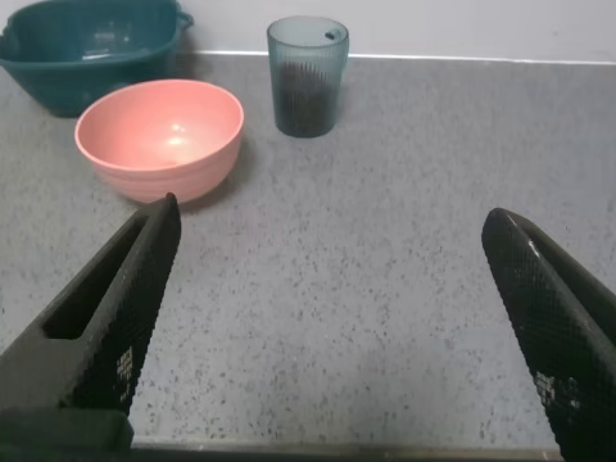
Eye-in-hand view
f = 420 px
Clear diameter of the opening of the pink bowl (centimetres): 13.7
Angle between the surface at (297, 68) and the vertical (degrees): 1
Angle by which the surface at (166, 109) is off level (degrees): 74
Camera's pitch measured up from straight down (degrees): 44
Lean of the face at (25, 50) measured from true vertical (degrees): 16
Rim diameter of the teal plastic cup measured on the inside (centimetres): 7.8
